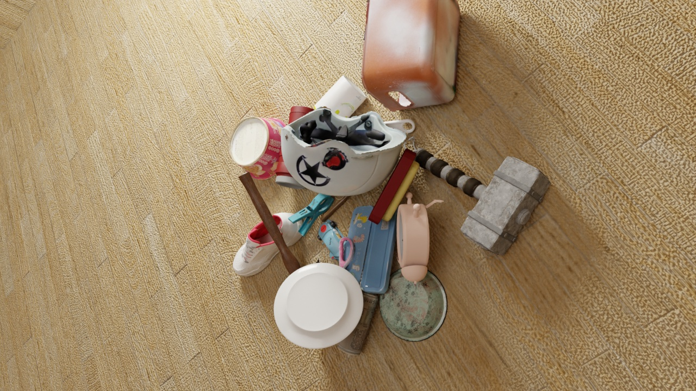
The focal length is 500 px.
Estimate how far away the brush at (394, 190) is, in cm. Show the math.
Edge pixels: (414, 152), (372, 222)
Real span across the view ≈ 17.5 cm
Span in pixels = √((414 - 372)² + (222 - 152)²) = 82 px
Depth = focal length × real span / span in pixels = 500 × 17.5 / 82 = 106.7 cm
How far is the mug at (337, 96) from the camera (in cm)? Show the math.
Edge pixels: (345, 76), (316, 108)
Real span across the view ≈ 10.7 cm
Span in pixels = √((345 - 316)² + (108 - 76)²) = 43 px
Depth = focal length × real span / span in pixels = 500 × 10.7 / 43 = 124.4 cm
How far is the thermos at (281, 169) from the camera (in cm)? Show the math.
Edge pixels: (298, 105), (289, 187)
Real span across the view ≈ 21.2 cm
Span in pixels = √((298 - 289)² + (187 - 105)²) = 82 px
Depth = focal length × real span / span in pixels = 500 × 21.2 / 82 = 129.3 cm
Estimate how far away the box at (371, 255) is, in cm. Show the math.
Edge pixels: (372, 206), (364, 291)
Real span across the view ≈ 18.9 cm
Span in pixels = √((372 - 364)² + (291 - 206)²) = 85 px
Depth = focal length × real span / span in pixels = 500 × 18.9 / 85 = 111.2 cm
